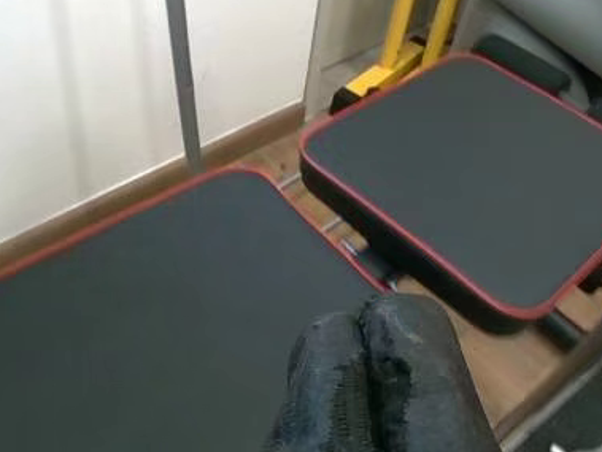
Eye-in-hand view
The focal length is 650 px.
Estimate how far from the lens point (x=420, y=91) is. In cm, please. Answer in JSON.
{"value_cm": 72.6}
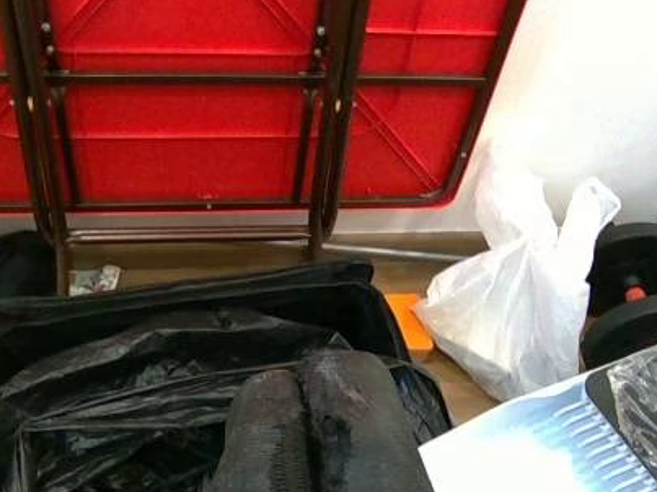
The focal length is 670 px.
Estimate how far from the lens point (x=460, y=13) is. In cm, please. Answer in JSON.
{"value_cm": 91.5}
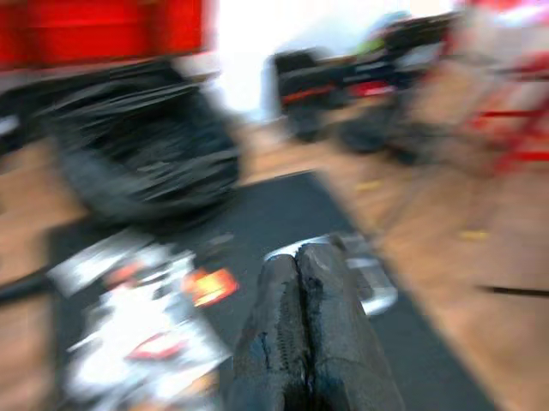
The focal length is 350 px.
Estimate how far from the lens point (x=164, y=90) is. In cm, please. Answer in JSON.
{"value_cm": 99.6}
